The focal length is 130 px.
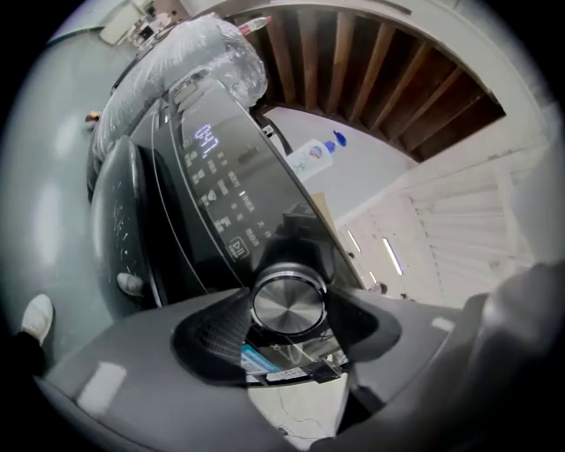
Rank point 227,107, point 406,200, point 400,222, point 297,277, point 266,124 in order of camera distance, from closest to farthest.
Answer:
1. point 297,277
2. point 227,107
3. point 266,124
4. point 406,200
5. point 400,222

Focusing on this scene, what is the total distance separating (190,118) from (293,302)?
0.772ft

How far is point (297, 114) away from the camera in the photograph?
1421mm

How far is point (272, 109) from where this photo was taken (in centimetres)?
149.3

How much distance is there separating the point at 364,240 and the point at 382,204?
53.85 inches

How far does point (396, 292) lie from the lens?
10.386ft

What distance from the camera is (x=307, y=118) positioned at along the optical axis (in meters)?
1.40

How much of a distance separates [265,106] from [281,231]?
2.16m

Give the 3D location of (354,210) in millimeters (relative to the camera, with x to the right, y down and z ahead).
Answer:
(908, -184, 1609)

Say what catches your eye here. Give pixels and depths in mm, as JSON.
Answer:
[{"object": "single round brushed-metal dial", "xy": [289, 298], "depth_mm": 95}]

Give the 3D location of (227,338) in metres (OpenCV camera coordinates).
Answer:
(-0.034, 0.068, 0.062)

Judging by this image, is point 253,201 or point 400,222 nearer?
point 253,201

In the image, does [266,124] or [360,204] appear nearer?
[266,124]

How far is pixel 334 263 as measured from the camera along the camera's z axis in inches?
4.30

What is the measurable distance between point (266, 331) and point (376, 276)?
15.519 ft

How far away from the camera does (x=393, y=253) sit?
3043 mm

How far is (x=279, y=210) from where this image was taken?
0.11 meters

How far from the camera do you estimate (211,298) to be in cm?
6.6
